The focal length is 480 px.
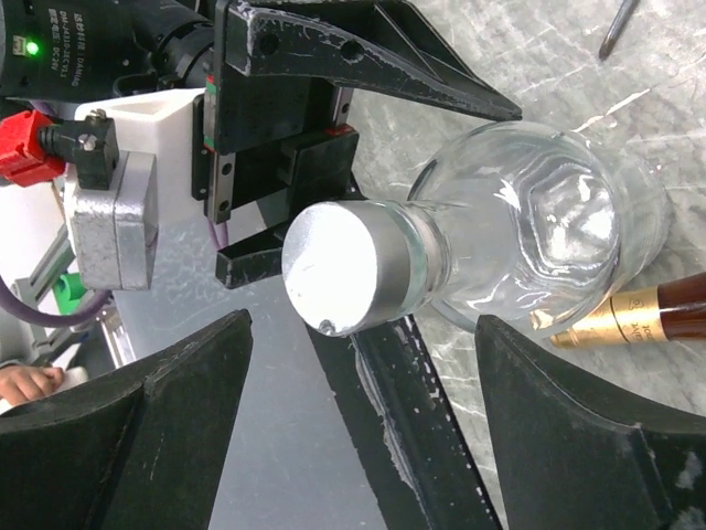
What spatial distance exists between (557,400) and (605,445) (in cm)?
1.8

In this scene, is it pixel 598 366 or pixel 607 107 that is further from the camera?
pixel 598 366

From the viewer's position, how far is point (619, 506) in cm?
5.9

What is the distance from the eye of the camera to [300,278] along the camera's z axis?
12.3 centimetres

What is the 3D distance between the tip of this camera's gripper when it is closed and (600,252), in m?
0.090

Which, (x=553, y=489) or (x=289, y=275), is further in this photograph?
(x=289, y=275)

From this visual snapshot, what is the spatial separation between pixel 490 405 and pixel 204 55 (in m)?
0.200

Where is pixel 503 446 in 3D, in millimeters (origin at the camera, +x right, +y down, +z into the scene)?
(36, 43, 111)

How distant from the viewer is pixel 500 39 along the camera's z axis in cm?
31.5

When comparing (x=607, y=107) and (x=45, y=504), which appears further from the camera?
(x=607, y=107)

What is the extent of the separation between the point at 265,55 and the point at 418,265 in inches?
3.93

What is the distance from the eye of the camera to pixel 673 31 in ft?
0.827

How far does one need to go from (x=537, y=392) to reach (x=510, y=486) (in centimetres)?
3.3

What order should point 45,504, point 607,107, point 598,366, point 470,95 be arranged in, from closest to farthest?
point 45,504 → point 470,95 → point 607,107 → point 598,366

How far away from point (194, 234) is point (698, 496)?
580 millimetres

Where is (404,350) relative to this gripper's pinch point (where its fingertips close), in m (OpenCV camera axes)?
(0.041, 0.054, 0.254)

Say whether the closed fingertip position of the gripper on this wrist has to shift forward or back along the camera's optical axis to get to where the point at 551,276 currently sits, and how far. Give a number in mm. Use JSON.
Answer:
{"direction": "forward", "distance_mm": 20}

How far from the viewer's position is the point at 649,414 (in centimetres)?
6.7

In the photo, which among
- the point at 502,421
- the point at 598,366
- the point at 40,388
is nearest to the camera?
the point at 502,421

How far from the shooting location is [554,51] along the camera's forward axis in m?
0.294

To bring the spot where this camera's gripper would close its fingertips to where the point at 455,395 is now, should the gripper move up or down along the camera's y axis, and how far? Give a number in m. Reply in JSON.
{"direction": "down", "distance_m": 0.086}

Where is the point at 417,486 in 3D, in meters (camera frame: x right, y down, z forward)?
(0.056, 0.192, 0.412)

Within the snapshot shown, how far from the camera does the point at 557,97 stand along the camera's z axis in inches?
11.67

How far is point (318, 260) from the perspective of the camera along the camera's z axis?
0.387ft

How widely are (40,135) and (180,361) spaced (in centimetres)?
10.3

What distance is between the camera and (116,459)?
0.255ft

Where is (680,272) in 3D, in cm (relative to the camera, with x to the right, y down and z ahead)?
(19.0, 0.4, 26.6)
